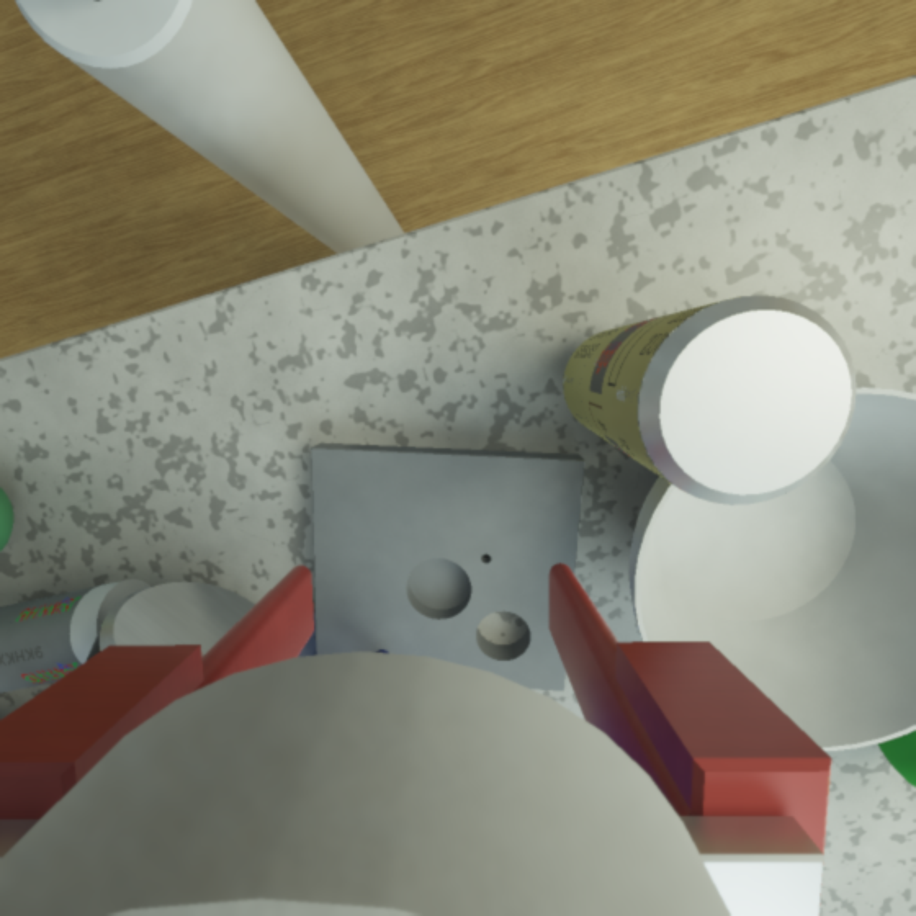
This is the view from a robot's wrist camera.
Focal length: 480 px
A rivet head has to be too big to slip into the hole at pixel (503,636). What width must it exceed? 3.0 centimeters
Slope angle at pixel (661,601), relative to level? 57°
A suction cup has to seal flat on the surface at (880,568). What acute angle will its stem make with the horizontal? 33°
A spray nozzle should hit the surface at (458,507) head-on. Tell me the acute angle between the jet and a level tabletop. 90°
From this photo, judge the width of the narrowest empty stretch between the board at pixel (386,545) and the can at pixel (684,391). 1.4 centimeters
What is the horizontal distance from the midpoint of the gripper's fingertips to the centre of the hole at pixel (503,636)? 7.9 centimeters
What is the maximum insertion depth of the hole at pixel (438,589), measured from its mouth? 1.1 centimeters
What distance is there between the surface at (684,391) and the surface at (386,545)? 17.9 centimeters
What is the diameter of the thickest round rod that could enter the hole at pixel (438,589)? 3.6 centimeters
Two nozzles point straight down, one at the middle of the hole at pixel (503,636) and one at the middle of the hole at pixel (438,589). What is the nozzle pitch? 4.4 centimeters
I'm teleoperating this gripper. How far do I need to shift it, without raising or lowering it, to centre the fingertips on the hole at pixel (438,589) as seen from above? 4.8 centimeters
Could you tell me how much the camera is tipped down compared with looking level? 78°
